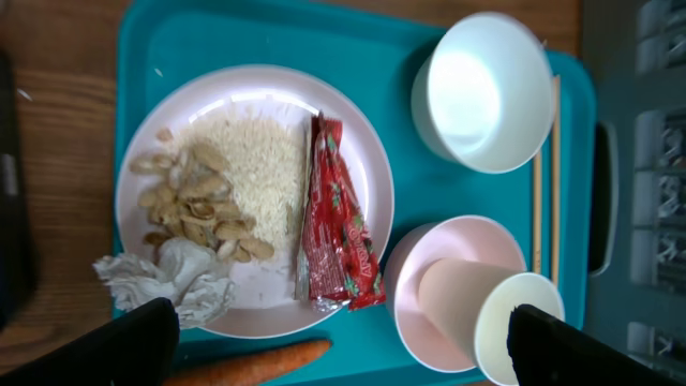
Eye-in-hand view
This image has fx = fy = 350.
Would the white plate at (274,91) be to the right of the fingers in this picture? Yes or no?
No.

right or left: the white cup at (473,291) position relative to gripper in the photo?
Right.

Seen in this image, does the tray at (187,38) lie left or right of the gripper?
Left.

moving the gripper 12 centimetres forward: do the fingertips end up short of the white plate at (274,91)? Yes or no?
Yes.

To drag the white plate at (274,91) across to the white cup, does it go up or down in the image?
Down.

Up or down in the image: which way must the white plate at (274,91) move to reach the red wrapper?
Down.

